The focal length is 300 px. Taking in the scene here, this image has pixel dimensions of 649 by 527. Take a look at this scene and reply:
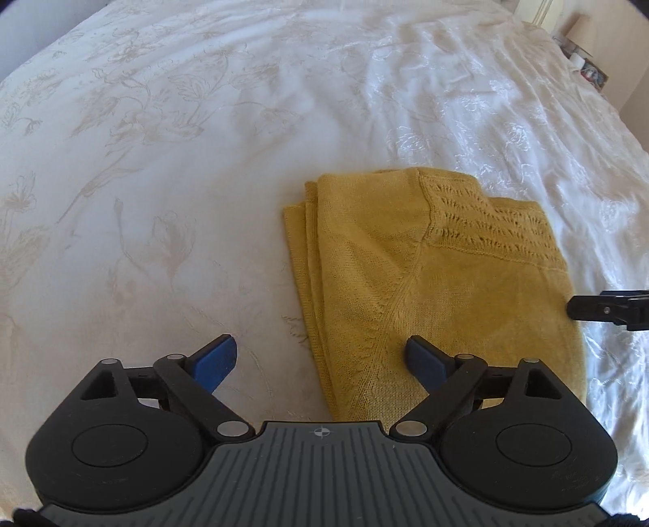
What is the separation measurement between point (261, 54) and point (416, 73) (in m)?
0.18

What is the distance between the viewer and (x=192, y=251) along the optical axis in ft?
0.52

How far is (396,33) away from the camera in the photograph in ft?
1.16

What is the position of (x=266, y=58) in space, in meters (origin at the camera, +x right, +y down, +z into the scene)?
(-0.057, -0.218, 0.251)

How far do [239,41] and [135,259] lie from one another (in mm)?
293

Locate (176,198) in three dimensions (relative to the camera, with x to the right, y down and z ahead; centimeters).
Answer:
(-9.2, -4.6, 17.2)

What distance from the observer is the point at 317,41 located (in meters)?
0.29

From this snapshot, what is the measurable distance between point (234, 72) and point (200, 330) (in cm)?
24.1

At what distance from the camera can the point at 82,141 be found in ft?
0.59

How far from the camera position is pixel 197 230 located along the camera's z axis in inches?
6.44

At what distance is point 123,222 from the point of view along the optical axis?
16.0 cm

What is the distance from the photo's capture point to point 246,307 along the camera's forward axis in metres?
0.15

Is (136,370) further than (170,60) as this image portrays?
No

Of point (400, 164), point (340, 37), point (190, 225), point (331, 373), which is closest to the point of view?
point (331, 373)

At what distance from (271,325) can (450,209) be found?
0.12 m

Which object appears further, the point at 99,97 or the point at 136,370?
the point at 99,97

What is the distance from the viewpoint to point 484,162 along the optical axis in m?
0.23

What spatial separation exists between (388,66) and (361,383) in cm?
32.5

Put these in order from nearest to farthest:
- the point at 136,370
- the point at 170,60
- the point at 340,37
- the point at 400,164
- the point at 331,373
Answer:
the point at 136,370, the point at 331,373, the point at 400,164, the point at 170,60, the point at 340,37

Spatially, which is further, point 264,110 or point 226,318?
point 264,110

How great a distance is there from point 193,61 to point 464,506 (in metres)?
0.38

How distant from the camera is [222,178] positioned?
181 mm

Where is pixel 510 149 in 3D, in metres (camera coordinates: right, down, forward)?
(0.193, -0.124, 0.245)
